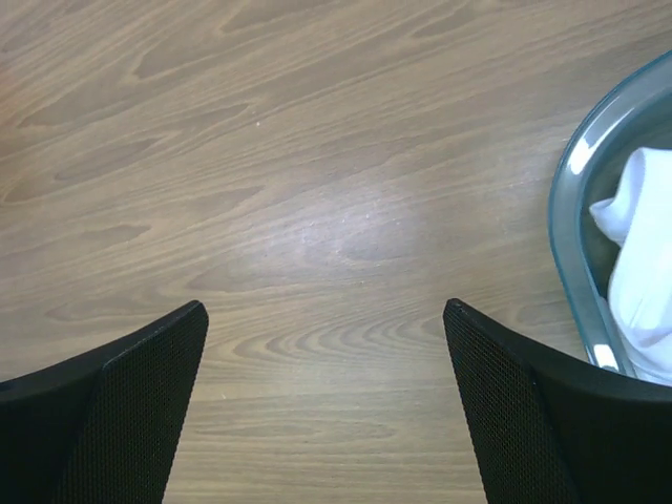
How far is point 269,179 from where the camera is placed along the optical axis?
0.35 m

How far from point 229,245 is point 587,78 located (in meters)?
0.29

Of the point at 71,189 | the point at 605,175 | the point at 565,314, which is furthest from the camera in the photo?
the point at 71,189

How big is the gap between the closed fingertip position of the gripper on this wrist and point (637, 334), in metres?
0.17

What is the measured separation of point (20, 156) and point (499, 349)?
1.871ft

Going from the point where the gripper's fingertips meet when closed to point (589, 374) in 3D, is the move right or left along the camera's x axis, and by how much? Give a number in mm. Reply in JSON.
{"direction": "right", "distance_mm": 54}

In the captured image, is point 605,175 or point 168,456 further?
point 605,175

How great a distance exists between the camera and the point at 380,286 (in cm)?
31.5

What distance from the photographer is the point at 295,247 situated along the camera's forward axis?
0.34 metres

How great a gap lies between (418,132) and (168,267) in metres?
0.26

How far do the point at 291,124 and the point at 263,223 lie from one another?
3.34 inches

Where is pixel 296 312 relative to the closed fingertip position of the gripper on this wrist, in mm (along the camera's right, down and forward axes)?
(-29, 29, 194)

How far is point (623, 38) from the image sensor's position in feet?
0.81

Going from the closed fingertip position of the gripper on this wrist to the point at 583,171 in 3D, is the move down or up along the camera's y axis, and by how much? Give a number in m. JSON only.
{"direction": "up", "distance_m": 0.058}

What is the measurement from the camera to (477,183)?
28.3 cm

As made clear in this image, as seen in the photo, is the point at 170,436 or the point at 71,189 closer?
the point at 170,436

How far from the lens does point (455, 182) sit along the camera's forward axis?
0.29m

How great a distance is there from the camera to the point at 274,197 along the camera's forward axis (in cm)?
34.6

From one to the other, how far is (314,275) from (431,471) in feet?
0.57

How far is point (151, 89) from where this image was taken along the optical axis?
39.1 cm

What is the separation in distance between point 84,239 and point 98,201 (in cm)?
4.7

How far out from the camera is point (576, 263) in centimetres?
19.2

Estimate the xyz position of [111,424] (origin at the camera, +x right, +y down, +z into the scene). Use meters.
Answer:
(-0.049, 0.037, 0.088)

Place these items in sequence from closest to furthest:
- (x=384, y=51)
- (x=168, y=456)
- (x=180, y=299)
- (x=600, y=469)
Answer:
(x=600, y=469) < (x=168, y=456) < (x=384, y=51) < (x=180, y=299)

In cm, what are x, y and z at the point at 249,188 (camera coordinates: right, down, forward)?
(-7.7, -5.7, 35.5)

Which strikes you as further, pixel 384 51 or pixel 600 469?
pixel 384 51

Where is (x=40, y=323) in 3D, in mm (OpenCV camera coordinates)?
(-348, 81, 475)
